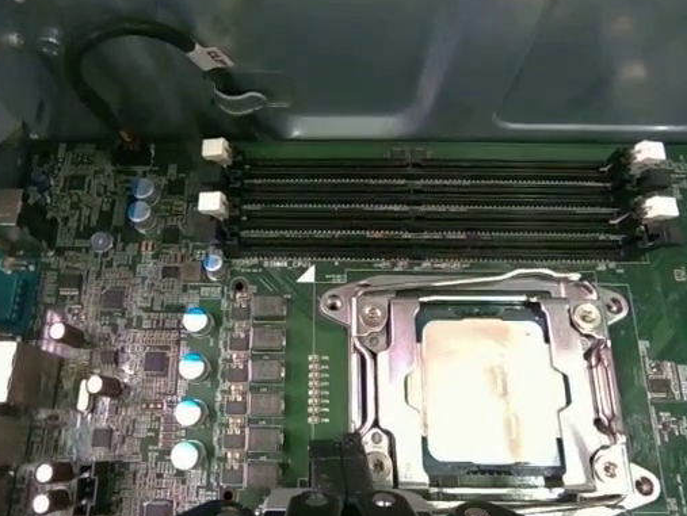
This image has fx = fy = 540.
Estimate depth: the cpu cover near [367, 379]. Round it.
Roughly 17 centimeters from the viewpoint.

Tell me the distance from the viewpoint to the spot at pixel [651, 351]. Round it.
I'd say 18 centimeters.

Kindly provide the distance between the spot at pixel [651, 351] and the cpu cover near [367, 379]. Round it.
About 9 centimeters.

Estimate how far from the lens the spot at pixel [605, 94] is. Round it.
Close to 18 centimeters.

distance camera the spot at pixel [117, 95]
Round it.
About 17 centimeters.

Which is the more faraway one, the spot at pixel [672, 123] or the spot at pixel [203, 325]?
The spot at pixel [672, 123].

